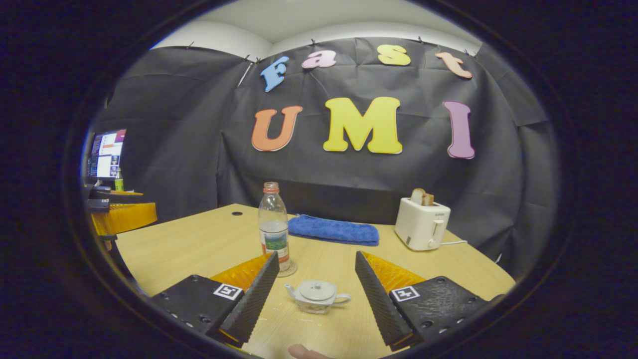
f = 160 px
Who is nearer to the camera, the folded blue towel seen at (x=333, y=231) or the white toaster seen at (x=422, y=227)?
Between the folded blue towel seen at (x=333, y=231) and the white toaster seen at (x=422, y=227), the one closer to the camera is the white toaster.
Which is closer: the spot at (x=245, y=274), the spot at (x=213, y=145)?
Of the spot at (x=245, y=274) and the spot at (x=213, y=145), the camera is closer to the spot at (x=245, y=274).
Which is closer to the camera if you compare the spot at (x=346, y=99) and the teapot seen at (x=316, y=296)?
Between the spot at (x=346, y=99) and the teapot seen at (x=316, y=296), the one closer to the camera is the teapot seen at (x=316, y=296).
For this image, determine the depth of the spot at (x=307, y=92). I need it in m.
The distance from the camera to the spot at (x=307, y=92) is 0.790 m.
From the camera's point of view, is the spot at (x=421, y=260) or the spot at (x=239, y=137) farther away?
Between the spot at (x=239, y=137) and the spot at (x=421, y=260), the object deeper in the scene is the spot at (x=239, y=137).
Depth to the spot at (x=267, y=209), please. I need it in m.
From the lens, the spot at (x=267, y=209) is about 0.272 m away.
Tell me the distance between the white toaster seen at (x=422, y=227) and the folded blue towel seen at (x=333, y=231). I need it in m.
Between the white toaster seen at (x=422, y=227) and the folded blue towel seen at (x=333, y=231), the distance is 0.296 m.
